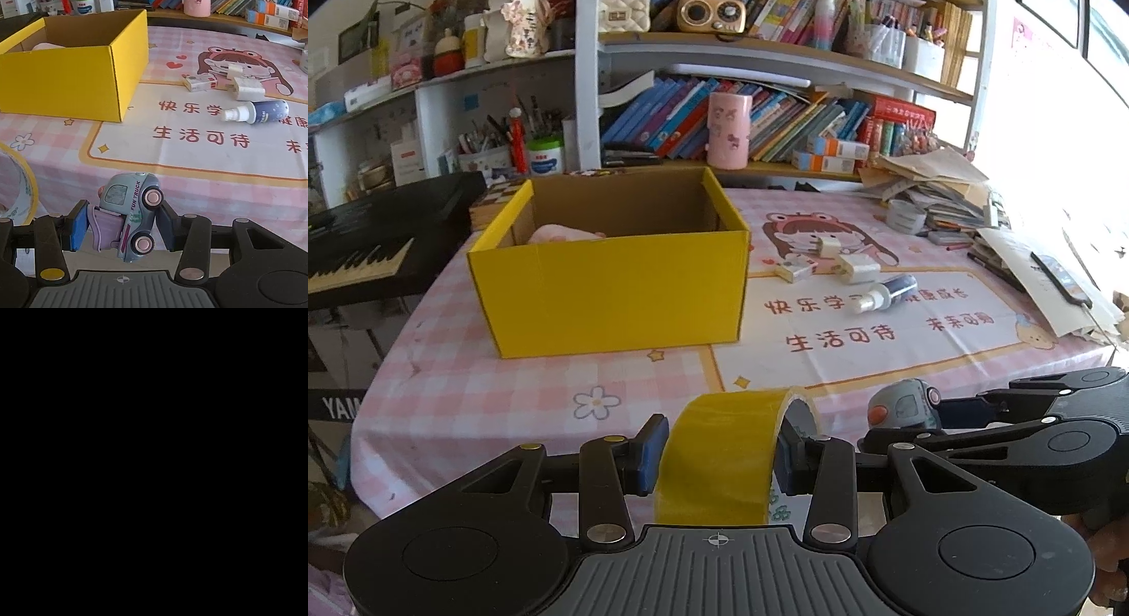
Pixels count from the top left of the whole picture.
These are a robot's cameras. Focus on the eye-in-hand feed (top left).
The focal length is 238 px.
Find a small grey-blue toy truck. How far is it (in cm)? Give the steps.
Location: (131, 214)
Edge pixels: (117, 249), (132, 173)
Size in the image = √((132 − 117)² + (249 − 173)²) = 77 px
Real size ≈ 4.4 cm
Depth = focal length × real size ÷ size in the image = 238 × 4.4 ÷ 77 = 13.6 cm
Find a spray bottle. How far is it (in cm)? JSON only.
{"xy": [257, 110], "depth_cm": 28.9}
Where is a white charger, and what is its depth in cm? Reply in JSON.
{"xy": [245, 87], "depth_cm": 33.3}
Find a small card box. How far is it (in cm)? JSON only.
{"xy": [200, 82], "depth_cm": 37.1}
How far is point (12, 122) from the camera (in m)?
0.366
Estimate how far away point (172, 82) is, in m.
0.403
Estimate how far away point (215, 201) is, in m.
0.241
